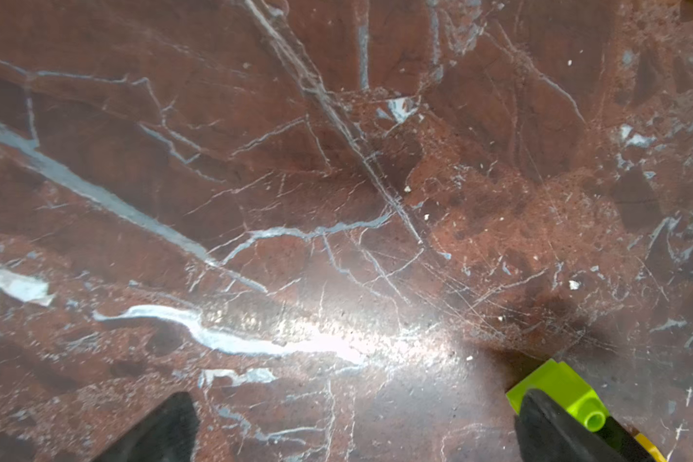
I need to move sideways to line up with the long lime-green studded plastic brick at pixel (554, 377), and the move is nine centimetres to the right.
